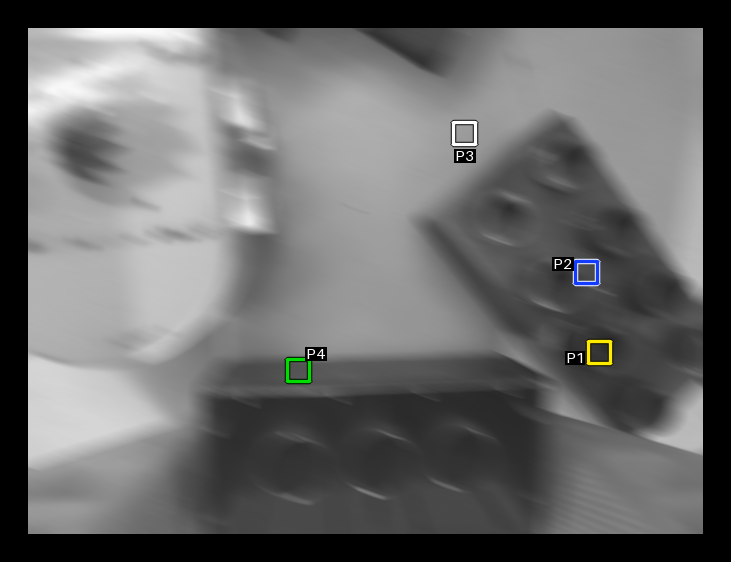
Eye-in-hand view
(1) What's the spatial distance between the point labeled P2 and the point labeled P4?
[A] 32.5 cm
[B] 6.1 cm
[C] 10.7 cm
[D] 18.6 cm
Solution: B
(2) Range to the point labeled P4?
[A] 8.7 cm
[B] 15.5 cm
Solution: A
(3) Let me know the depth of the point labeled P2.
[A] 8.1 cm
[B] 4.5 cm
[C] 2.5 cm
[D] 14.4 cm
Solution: A
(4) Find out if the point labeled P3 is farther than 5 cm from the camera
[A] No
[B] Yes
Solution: B
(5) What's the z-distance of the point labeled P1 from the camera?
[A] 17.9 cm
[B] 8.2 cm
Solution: B
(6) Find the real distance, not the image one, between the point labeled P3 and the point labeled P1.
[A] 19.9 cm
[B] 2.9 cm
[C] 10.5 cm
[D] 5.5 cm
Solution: D
